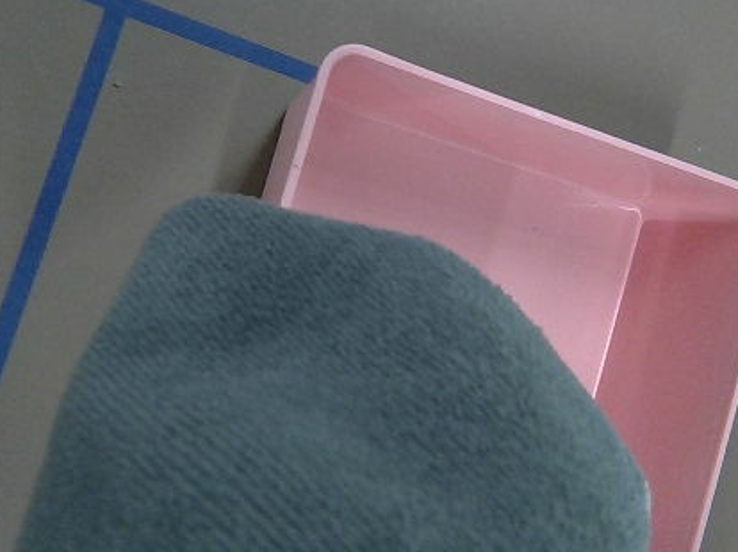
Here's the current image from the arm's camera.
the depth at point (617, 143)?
36.4 centimeters.
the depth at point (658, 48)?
48.1 centimeters.
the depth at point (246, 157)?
41.9 centimeters.
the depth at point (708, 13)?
48.9 centimeters.
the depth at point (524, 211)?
46.6 centimeters.
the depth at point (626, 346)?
48.4 centimeters.
